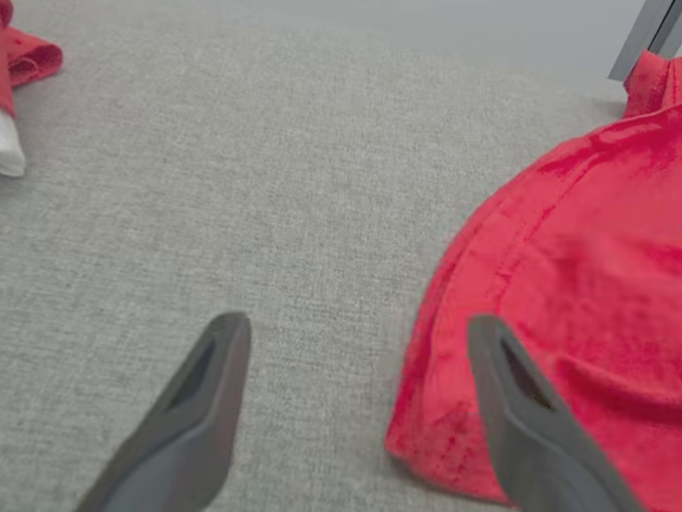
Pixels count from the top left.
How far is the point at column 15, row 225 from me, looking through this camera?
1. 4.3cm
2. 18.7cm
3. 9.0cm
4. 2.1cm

2

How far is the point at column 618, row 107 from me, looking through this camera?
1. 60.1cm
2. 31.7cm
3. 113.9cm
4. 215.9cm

2

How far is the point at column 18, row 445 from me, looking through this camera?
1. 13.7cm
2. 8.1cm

1

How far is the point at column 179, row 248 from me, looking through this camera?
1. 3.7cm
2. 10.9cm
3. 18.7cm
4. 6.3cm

3

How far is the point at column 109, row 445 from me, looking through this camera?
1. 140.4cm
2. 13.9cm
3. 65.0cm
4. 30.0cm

2

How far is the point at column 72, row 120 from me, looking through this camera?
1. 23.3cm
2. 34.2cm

1

